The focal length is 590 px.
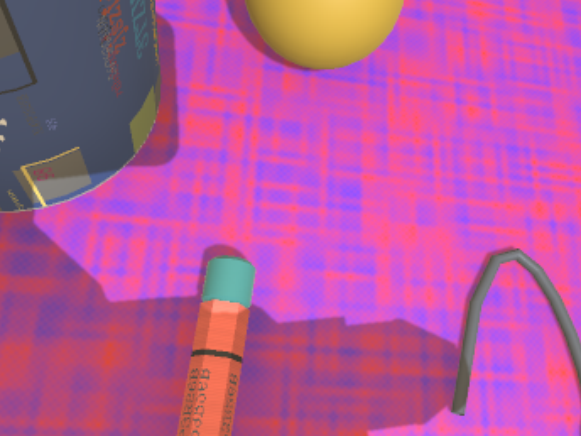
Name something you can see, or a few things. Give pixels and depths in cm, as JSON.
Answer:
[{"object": "pencil", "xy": [205, 421], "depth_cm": 11.4}]

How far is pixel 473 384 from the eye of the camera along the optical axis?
0.444ft

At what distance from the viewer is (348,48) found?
14.0cm

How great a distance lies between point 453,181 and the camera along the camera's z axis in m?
0.16

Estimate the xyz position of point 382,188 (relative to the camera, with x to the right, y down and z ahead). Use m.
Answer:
(0.024, -0.008, 0.151)

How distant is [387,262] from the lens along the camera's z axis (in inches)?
5.66

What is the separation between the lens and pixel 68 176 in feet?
0.41

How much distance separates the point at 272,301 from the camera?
135 mm

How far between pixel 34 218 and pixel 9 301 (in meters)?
0.02

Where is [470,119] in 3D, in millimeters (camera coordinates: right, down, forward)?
(51, -28, 164)

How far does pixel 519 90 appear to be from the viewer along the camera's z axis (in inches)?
6.74

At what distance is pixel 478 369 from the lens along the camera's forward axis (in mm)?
137
